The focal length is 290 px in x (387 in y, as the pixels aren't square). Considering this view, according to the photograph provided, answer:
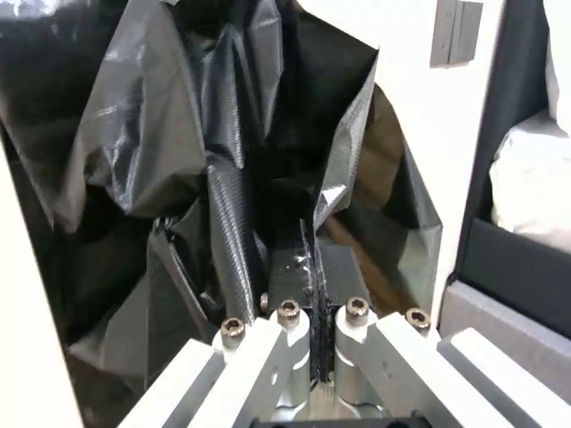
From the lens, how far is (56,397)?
28.9 cm

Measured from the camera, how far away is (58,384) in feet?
0.94

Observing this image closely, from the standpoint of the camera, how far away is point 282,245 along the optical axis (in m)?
0.13

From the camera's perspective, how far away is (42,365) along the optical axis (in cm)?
27.5

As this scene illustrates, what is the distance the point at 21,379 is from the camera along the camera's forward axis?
0.27 meters

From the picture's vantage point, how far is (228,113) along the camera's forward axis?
132 mm

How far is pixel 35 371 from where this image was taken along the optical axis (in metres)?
0.27

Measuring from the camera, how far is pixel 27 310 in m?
0.26

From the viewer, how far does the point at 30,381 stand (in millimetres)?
273
